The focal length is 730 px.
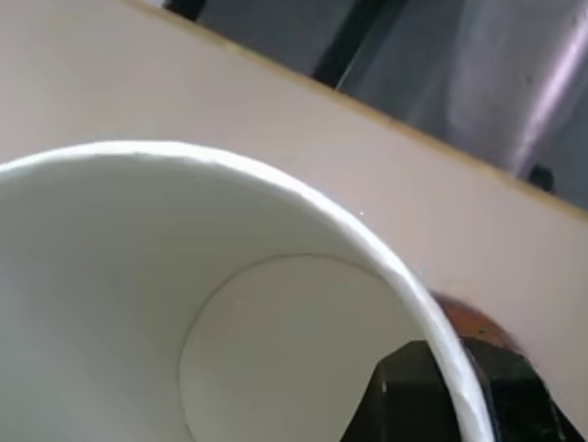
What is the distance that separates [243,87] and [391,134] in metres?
0.065

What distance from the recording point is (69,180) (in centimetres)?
7.3

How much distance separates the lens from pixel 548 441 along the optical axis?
61mm

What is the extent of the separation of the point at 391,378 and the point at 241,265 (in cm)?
6.0

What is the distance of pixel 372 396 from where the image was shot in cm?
6.8

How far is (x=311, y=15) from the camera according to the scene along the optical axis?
1043 millimetres

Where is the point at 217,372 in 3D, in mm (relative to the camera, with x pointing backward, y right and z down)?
(-135, -14, 28)

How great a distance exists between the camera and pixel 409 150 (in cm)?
28.5

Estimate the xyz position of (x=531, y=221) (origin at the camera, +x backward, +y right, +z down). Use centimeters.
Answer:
(-27.3, 9.1, 0.0)

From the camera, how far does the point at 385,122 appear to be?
28.7cm

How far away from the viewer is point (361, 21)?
1.016 meters

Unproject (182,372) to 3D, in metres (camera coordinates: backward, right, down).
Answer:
(-0.136, -0.021, 0.028)

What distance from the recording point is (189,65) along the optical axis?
12.49 inches

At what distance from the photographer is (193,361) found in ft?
0.446
